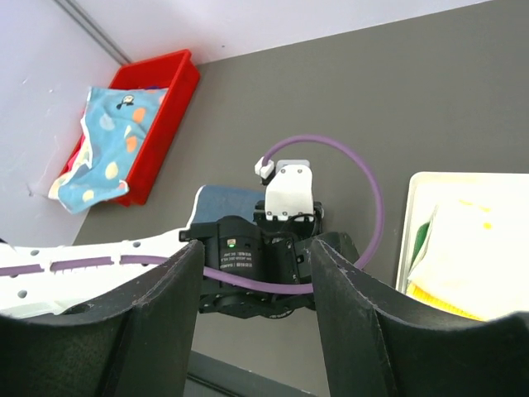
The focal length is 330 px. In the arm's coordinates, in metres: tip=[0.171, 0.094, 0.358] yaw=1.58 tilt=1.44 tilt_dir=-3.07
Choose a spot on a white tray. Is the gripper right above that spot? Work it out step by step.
White tray: pixel (431, 188)
Spot straight below the gripper: (377, 345)
Offset right in the picture: about 0.113 m
Offset up in the picture: about 0.193 m
Picture right, in the arm's axes = (cos(yaw), sin(yaw)) = (cos(1.58), sin(1.58)) = (-0.009, 1.000)
Picture up, in the arm's axes = (-sin(yaw), cos(yaw)) = (-1.000, -0.009)
Move = offset right * picture right + offset up * picture up = 0.113 * (-0.009, 1.000) + 0.193 * (-1.000, -0.009) = (-0.194, 0.111) m
Target = tip + move = (0.171, 0.094) + (-0.194, 0.111) = (-0.023, 0.205) m
Length of the move = sqrt((-0.194)^2 + 0.111^2) = 0.224 m
Lined up (within 0.02 m)? 0.224 >= 0.02, so no
